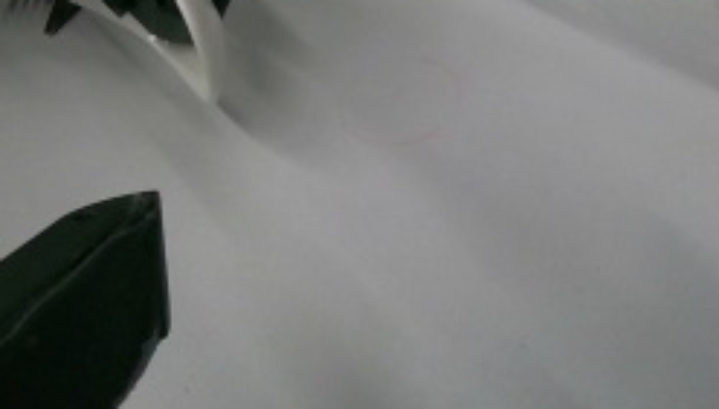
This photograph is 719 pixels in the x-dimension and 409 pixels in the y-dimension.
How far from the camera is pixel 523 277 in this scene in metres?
0.15

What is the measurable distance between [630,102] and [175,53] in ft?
0.44

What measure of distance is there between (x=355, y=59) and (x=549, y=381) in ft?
0.41

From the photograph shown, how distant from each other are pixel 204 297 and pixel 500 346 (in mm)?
77

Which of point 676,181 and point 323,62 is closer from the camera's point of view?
point 676,181

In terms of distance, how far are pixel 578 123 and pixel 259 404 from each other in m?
0.11

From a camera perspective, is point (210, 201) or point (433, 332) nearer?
point (433, 332)

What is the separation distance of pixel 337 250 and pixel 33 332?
4.30 inches

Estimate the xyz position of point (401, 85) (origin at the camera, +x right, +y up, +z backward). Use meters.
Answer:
(0.014, 0.039, -0.202)

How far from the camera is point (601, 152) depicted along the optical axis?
0.559 feet

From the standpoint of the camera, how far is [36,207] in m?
0.20

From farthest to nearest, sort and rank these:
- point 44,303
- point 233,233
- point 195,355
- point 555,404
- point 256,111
1. point 256,111
2. point 233,233
3. point 195,355
4. point 555,404
5. point 44,303

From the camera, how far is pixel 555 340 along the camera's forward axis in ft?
0.47

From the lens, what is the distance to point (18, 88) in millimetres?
243

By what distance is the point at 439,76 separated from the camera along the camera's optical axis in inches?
7.92

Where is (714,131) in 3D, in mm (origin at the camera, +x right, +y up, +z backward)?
(98, 20, -167)

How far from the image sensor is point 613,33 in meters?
0.20

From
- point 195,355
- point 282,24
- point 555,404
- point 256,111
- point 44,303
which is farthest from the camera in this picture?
point 282,24

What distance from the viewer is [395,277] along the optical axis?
0.16m

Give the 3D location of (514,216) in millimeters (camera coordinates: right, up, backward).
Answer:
(41, -3, -164)

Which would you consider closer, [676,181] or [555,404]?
[555,404]

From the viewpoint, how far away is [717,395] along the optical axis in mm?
127
